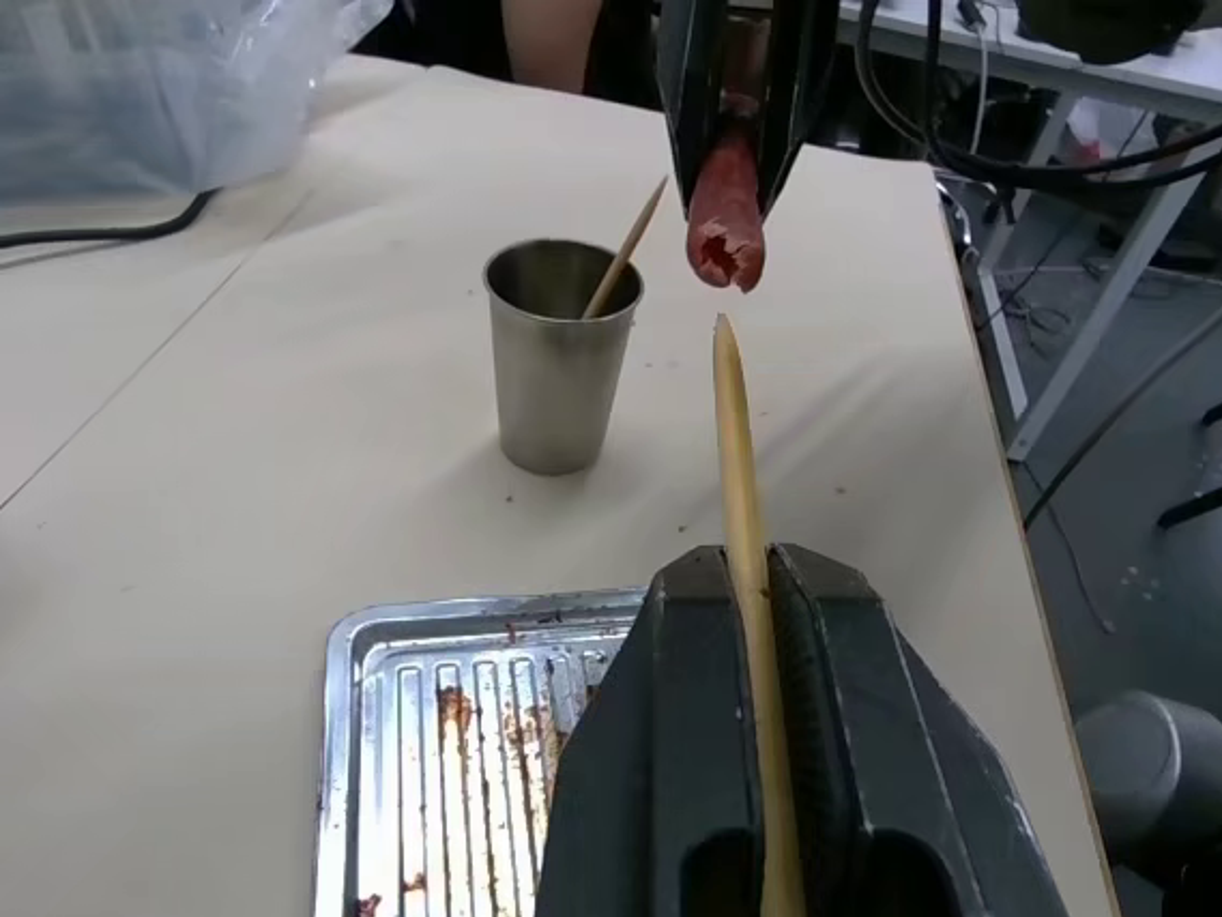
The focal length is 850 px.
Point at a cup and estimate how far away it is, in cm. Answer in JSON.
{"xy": [555, 355], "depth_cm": 31.8}
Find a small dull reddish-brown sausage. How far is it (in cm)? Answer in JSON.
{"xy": [722, 213], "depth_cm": 14.5}
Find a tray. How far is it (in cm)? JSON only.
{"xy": [456, 699], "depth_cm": 27.6}
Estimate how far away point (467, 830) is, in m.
0.25
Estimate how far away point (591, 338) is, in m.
0.32
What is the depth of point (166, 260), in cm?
44.3
